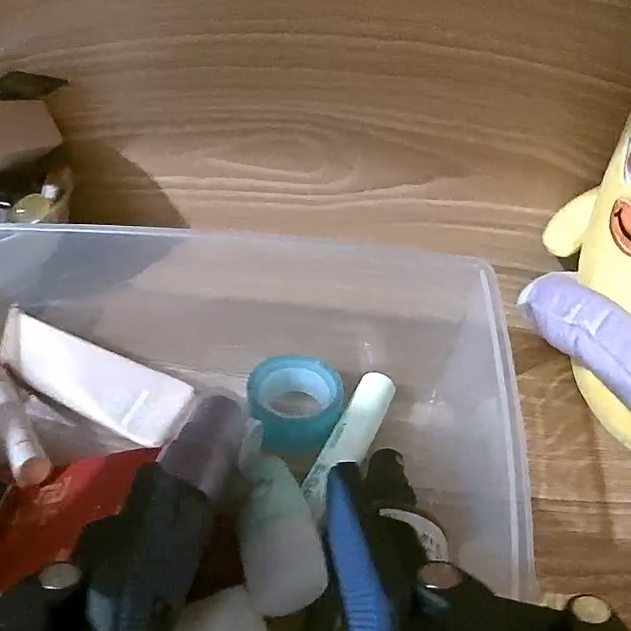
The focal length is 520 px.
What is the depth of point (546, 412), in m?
0.210
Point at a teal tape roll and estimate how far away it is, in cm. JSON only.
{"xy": [296, 397], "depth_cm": 21.2}
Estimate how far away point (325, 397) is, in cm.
20.3
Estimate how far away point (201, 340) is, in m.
0.228
